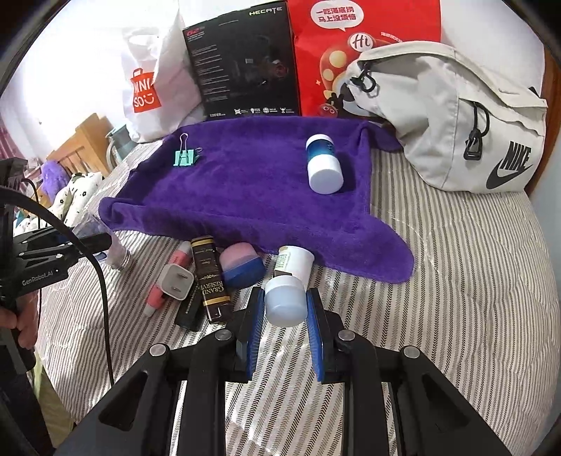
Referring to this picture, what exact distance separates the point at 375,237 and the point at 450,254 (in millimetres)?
102

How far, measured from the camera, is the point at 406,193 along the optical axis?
0.224 m

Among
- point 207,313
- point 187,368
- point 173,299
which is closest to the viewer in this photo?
point 187,368

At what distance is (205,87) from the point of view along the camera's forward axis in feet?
1.114

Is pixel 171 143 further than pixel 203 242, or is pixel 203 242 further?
pixel 171 143

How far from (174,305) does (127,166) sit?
402 mm

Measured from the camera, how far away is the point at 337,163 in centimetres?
20.9

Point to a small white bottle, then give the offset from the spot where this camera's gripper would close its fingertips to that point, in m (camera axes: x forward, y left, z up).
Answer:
[291,281], offset (-0.016, -0.002, 0.014)

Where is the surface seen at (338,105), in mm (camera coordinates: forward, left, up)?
(293, -86, 215)

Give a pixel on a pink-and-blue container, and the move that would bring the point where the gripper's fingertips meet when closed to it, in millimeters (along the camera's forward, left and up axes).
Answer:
[242,265], offset (45, 36, 14)

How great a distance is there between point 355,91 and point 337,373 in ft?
1.021

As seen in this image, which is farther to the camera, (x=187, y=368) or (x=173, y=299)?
(x=173, y=299)

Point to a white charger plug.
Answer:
(177, 282)

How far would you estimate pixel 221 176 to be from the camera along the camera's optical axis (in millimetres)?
271

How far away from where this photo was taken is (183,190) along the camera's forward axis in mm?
268

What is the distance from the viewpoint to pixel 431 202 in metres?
0.212

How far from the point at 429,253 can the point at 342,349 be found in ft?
0.527

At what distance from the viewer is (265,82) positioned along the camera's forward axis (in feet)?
1.017

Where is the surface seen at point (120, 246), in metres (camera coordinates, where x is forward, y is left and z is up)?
(0.197, 0.192, -0.009)

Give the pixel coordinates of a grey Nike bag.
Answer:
[456, 119]

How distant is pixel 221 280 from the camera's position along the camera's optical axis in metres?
0.173
